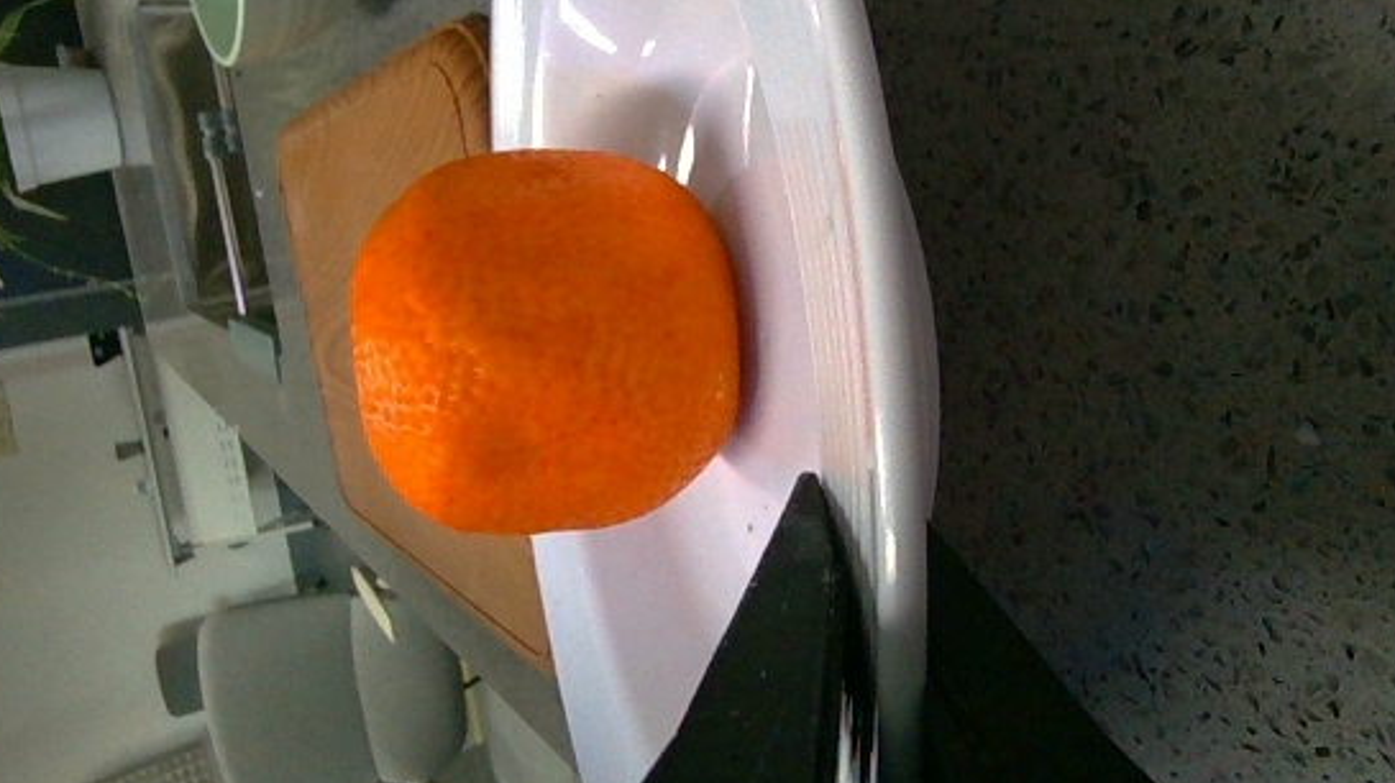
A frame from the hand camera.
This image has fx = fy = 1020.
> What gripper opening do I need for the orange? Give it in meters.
0.061 m
